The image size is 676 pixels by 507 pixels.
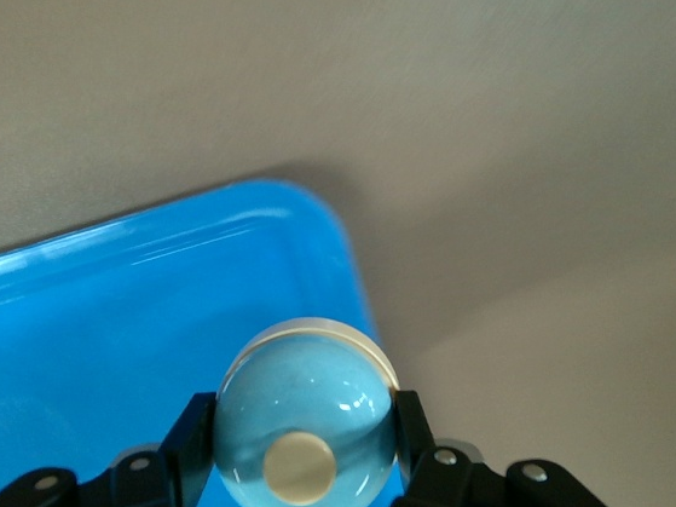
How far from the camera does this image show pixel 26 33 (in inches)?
7.96

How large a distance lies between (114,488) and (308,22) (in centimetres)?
19.0

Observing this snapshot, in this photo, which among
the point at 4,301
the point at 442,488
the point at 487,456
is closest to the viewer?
the point at 442,488

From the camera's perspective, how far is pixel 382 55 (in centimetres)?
21.2

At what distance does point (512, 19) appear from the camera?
210 millimetres

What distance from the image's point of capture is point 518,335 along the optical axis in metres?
0.25

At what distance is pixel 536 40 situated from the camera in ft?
0.70

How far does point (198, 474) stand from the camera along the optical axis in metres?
0.14

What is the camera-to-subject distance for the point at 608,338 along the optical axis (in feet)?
0.84

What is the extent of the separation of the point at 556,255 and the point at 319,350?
15.7 cm

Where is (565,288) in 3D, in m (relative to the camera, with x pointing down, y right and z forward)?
(0.018, 0.120, 0.248)

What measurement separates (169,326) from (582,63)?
0.785 feet

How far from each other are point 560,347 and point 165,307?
0.21 m

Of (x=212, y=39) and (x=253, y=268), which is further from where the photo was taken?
(x=253, y=268)

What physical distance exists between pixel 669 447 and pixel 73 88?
37.7 cm

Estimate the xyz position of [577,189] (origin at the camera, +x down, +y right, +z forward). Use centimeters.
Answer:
(-3.2, 12.0, 23.3)

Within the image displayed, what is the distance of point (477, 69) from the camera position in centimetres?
21.6

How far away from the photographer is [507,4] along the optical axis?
0.683 ft

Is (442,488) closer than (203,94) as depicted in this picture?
Yes

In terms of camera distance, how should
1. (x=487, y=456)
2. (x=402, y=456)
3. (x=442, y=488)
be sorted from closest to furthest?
(x=442, y=488) → (x=402, y=456) → (x=487, y=456)

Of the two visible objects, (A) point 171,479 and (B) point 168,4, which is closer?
(A) point 171,479

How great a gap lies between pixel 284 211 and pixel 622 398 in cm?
22.3

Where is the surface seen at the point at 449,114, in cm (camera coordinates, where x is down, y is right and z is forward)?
(-6.6, 5.3, 22.0)
